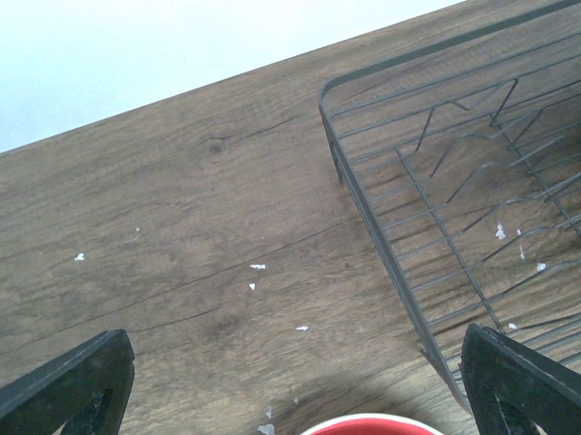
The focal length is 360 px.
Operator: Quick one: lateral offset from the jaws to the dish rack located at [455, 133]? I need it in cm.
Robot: right by 17 cm
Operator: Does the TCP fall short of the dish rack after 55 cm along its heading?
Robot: no
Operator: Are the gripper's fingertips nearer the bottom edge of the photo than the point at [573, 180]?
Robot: yes
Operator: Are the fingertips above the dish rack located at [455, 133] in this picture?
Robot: no
